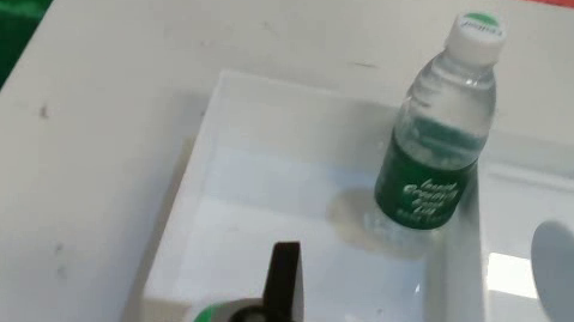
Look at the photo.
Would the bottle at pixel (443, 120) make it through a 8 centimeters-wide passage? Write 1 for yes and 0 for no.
1
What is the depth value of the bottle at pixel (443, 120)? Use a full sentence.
From where the picture was taken, the bottle at pixel (443, 120) is about 44.9 centimeters away.
